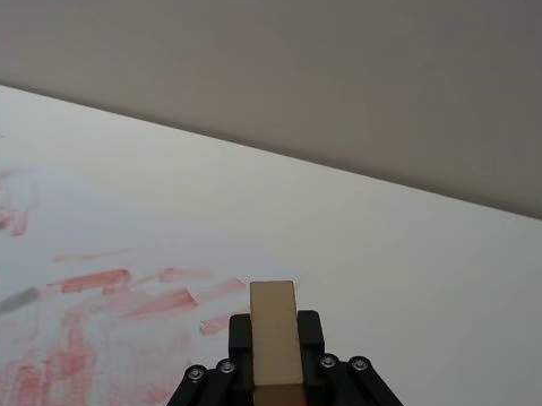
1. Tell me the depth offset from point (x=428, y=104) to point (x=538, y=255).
-4.6 cm
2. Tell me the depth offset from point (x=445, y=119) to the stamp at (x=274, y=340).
-18.2 cm
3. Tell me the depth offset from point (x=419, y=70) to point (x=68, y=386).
-11.0 cm
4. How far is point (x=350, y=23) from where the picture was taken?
33.0 cm
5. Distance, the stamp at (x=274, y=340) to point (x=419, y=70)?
25.0 cm
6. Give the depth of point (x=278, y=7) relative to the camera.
34.5 cm
